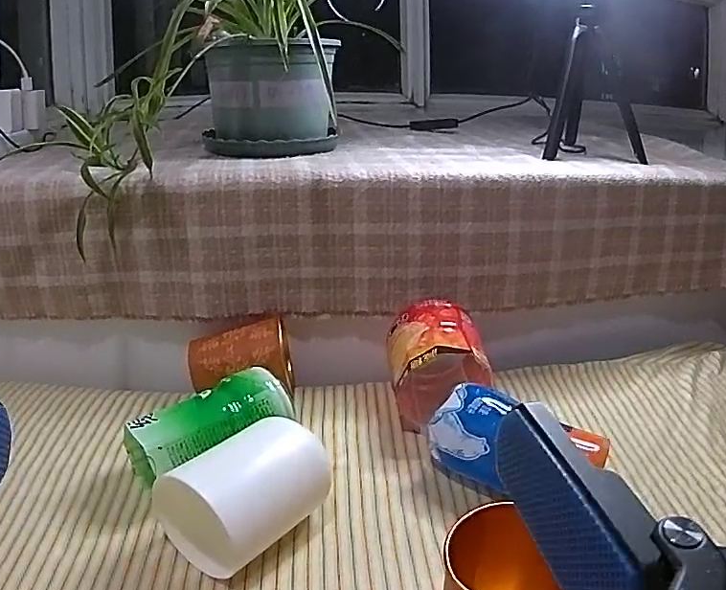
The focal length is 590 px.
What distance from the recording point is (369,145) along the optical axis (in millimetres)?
626

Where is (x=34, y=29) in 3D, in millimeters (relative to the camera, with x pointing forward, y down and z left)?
(914, -507, 611)

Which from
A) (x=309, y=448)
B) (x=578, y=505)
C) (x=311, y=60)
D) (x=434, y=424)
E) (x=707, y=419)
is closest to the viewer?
(x=578, y=505)

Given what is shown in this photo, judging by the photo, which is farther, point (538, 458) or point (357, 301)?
point (357, 301)

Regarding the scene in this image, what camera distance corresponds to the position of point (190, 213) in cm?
47.7

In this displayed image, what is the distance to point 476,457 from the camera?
38.7cm

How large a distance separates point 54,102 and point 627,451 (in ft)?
3.716

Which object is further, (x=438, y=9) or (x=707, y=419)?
(x=438, y=9)

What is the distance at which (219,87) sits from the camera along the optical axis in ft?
1.807

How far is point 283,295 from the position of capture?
51.8cm

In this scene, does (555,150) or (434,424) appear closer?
(434,424)

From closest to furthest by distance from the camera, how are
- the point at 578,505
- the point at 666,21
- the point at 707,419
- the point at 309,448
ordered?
the point at 578,505, the point at 309,448, the point at 707,419, the point at 666,21

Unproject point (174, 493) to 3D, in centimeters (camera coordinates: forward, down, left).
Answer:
(30.8, 11.4, 10.1)

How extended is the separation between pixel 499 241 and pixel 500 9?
0.894 meters

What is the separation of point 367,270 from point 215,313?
0.139m

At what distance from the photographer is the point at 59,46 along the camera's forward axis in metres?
0.986

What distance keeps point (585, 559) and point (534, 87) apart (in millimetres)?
1347

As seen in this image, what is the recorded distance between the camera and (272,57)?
0.526m

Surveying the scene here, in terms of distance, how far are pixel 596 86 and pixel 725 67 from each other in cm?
43.1

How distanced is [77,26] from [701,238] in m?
1.127

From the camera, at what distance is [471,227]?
52.1 cm

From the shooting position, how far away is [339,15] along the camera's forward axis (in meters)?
1.140

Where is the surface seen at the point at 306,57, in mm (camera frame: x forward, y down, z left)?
(541, -230, 50)
